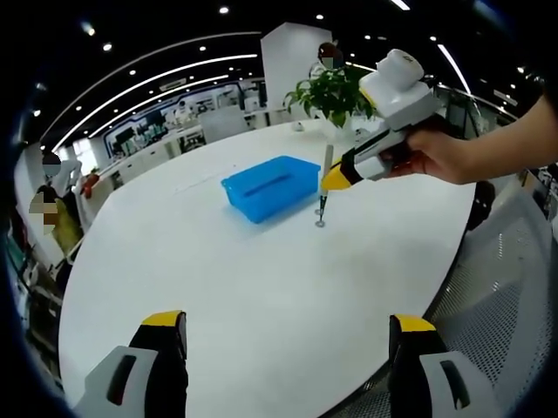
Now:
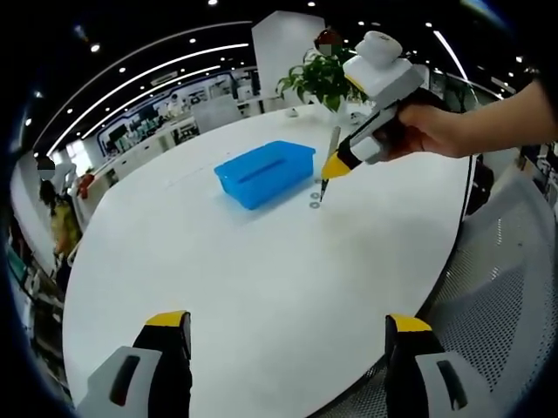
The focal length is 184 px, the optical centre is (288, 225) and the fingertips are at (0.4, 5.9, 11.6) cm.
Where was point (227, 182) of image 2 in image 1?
[233, 195]
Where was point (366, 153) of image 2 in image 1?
[370, 172]
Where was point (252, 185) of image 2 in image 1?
[258, 199]
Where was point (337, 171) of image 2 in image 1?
[337, 185]
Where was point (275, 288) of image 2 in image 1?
[277, 300]
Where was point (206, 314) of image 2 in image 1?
[206, 319]
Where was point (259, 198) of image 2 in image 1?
[264, 213]
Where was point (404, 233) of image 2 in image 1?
[407, 252]
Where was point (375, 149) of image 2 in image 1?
[379, 169]
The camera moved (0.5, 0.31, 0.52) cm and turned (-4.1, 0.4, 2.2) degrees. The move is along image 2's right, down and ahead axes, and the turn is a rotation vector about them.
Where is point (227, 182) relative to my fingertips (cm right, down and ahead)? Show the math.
In image 1: (233, 195)
Lens distortion: small
Without the rotation = (233, 195) rotated by (4.1, -0.4, -2.2) degrees = (229, 183)
Shift in x = 229 - 227 = 2 px, too small to triangulate
Estimated depth ~ 29.2 cm
Right of the camera ~ -10.3 cm
Down from the camera ~ -7.3 cm
From the fingertips = (right, down, depth) - fingertips = (-10.3, -7.3, 29.2) - (0.4, 5.9, 11.6) = (-10.7, -13.2, 17.6) cm
Would closing now pinch that exact spot? no
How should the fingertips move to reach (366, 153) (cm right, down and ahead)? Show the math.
In image 1: (370, 172)
Lens distortion: too large to triangulate
Estimated depth ~ 17.2 cm
Right of the camera ~ 8.2 cm
Down from the camera ~ -7.6 cm
From the fingertips = (right, down, depth) - fingertips = (8.2, -7.6, 17.2) - (0.4, 5.9, 11.6) = (7.8, -13.5, 5.6) cm
Would closing now pinch that exact spot? no
